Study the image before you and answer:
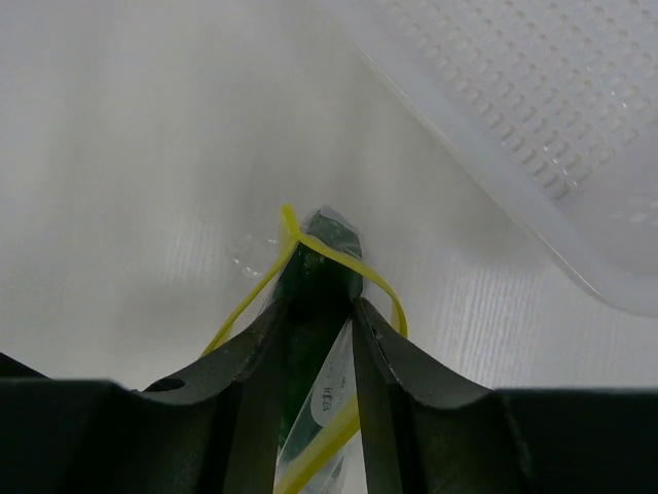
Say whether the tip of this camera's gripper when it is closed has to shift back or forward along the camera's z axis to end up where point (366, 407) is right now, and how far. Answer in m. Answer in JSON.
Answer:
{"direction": "back", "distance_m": 0.046}

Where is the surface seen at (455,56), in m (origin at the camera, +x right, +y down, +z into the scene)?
(0.077, -0.118, 0.242)

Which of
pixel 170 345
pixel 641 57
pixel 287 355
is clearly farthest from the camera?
pixel 170 345

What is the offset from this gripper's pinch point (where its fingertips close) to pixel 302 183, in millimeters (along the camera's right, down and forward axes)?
(-13, -63, 112)

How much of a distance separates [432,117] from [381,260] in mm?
93

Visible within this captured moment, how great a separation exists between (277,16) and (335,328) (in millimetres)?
220

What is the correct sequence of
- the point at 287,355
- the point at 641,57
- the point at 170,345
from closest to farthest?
the point at 287,355
the point at 641,57
the point at 170,345

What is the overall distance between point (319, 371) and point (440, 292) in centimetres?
12.3

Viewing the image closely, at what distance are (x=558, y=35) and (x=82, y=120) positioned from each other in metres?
0.319

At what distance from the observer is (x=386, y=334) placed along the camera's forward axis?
105 millimetres

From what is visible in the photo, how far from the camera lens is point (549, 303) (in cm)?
23.6

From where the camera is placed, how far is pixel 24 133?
0.297 meters

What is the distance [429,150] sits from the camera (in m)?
0.247

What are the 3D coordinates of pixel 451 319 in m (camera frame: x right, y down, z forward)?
(0.075, 0.042, 0.245)

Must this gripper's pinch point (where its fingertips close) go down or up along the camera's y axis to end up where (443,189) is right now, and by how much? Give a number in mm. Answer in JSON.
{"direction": "up", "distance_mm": 57}

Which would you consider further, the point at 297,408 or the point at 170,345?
the point at 170,345

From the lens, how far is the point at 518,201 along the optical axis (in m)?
0.238

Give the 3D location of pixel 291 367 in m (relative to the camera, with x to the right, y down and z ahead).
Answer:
(-0.014, 0.043, 0.146)

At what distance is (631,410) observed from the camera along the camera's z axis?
3.3 cm

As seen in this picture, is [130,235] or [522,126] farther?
[130,235]

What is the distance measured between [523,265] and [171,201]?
9.13 inches

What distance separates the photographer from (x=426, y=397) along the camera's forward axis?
0.208 feet

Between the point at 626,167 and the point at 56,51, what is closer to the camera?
the point at 626,167

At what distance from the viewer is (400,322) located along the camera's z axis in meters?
0.218

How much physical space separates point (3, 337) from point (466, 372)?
33.4 centimetres

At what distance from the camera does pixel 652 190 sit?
0.742ft

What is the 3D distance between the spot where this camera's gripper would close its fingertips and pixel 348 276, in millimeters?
16
